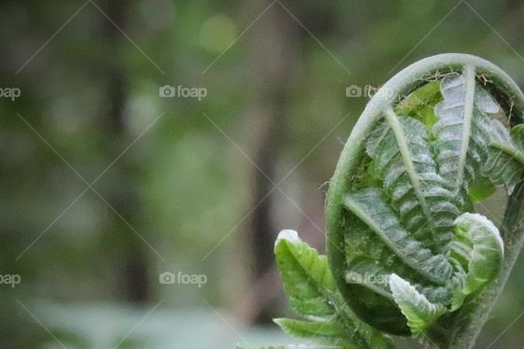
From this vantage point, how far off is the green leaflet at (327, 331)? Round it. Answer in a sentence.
It's 0.18 m away.
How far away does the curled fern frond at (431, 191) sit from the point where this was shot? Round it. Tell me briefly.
Approximately 0.17 m.
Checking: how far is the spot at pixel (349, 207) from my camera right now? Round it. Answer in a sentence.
It's about 0.17 m away.
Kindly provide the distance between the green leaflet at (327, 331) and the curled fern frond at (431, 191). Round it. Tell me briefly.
Straight line: 0.03 m.
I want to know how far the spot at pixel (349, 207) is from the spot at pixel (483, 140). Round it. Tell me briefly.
0.02 m
